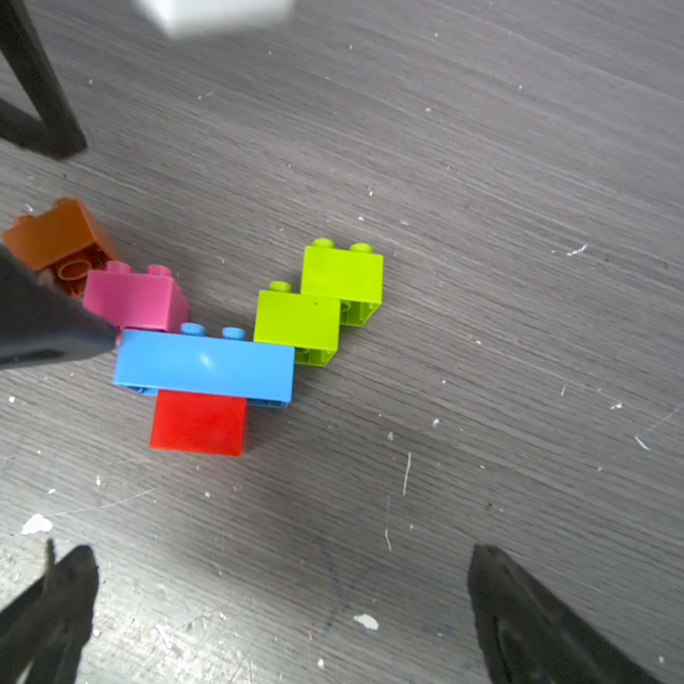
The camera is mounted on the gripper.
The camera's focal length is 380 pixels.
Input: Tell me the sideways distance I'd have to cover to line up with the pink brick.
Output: Approximately 59 millimeters left.
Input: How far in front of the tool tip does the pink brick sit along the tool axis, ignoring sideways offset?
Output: The pink brick: 65 millimeters.
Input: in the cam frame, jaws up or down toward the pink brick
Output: That's a move up.
